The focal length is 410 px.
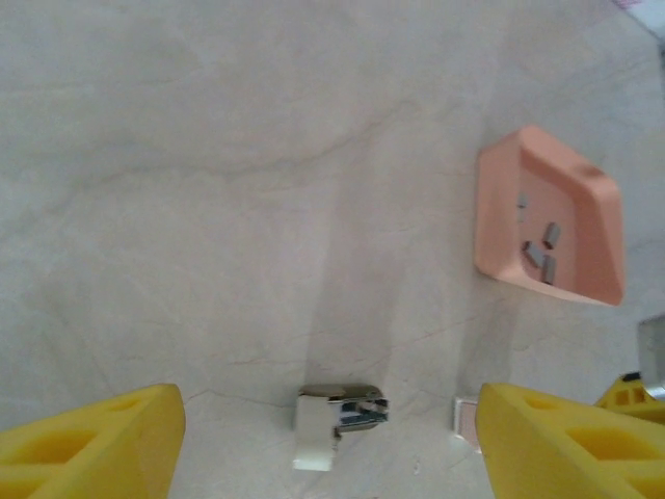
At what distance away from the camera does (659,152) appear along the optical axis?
2.027ft

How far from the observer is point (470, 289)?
1.096 feet

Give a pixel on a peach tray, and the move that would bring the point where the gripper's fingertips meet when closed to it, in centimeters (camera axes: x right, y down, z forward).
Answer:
[500, 224], offset (13.6, -5.6, 22.8)

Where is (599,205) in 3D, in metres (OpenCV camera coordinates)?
(0.286, -0.048, 0.424)

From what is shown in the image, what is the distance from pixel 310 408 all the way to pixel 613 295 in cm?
35.2

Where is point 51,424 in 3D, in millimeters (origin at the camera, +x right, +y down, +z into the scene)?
(-48, 30, 71)

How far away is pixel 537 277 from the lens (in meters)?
0.390

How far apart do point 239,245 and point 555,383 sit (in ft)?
1.112

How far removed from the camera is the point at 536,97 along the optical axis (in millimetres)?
431

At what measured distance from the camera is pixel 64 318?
18.0 centimetres

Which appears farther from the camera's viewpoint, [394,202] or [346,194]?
[394,202]

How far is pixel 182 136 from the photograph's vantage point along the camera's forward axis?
21.8 cm

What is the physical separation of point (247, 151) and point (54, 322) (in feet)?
0.430

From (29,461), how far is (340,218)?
21.9cm

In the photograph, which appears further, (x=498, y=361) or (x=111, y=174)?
(x=498, y=361)

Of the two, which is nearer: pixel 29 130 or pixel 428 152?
pixel 29 130

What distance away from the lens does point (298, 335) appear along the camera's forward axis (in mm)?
243

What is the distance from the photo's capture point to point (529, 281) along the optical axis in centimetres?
32.1
